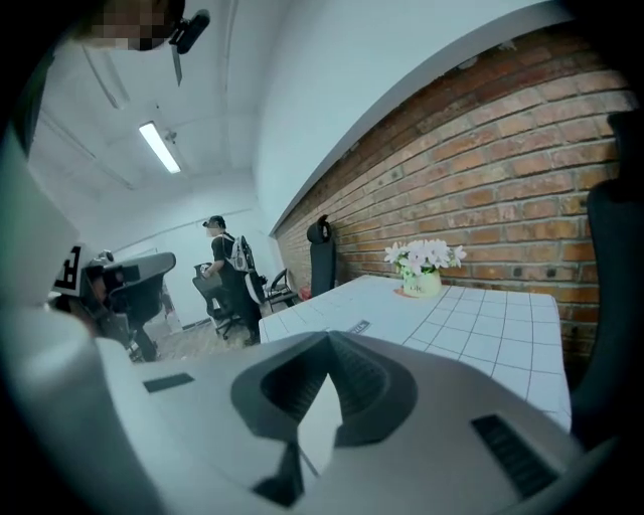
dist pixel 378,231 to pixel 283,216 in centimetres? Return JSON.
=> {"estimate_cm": 149.4}
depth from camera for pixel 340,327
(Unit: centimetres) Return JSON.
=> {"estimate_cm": 42.1}
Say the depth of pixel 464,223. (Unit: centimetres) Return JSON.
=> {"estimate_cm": 39.1}
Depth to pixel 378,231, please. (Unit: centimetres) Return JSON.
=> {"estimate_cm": 74.6}
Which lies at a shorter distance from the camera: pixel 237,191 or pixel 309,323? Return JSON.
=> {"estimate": "pixel 309,323"}
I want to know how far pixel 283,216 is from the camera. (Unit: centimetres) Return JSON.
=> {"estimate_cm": 191.8}
